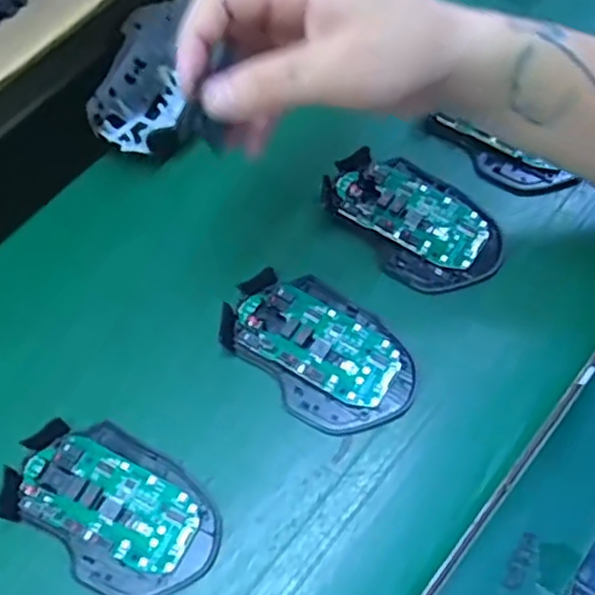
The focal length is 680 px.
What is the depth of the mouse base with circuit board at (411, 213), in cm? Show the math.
Edge pixels: (338, 161), (483, 281)
Real size ≈ 11.9 cm
Size in pixels = sqrt((483 - 338)^2 + (281 - 161)^2) = 188 px
Depth = focal length * real size / size in pixels = 680 * 11.9 / 188 = 43.0 cm
